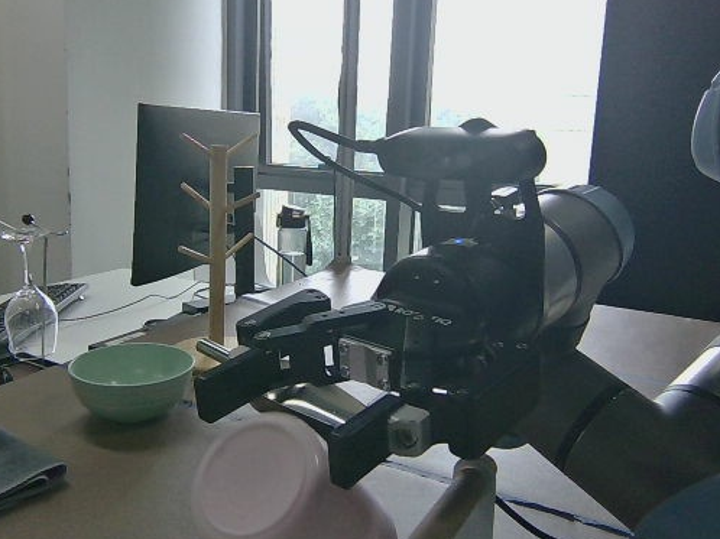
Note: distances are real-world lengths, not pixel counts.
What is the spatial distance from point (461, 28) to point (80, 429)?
98.91 inches

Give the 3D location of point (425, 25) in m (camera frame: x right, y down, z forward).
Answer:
(0.277, -1.030, 2.820)

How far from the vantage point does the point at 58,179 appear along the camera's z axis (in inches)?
94.90

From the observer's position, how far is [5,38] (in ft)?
7.717

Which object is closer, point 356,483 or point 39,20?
point 356,483

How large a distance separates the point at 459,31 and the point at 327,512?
282.2 centimetres

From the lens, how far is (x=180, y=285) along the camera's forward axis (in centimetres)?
170.4

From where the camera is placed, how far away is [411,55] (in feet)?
9.414

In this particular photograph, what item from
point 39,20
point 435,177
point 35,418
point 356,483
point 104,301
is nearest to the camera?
point 356,483

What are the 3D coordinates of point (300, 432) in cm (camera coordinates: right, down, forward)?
(-2.3, 6.1, 25.4)

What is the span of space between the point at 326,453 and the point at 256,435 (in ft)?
0.091

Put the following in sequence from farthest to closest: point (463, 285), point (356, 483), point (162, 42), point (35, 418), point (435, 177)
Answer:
point (162, 42) > point (35, 418) > point (435, 177) > point (463, 285) > point (356, 483)

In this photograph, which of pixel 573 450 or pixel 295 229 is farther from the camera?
pixel 295 229

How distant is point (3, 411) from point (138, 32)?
2247mm

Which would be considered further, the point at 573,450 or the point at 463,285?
the point at 573,450

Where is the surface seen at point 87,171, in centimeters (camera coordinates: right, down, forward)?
(-102.5, -37.0, 248.0)

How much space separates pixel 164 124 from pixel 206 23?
2058 mm

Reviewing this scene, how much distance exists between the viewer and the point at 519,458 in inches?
27.31

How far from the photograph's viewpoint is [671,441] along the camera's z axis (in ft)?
1.229

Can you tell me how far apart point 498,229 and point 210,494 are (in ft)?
0.597

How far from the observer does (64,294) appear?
1483 mm

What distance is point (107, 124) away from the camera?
2.539 metres

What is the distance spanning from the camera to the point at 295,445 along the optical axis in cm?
24.8
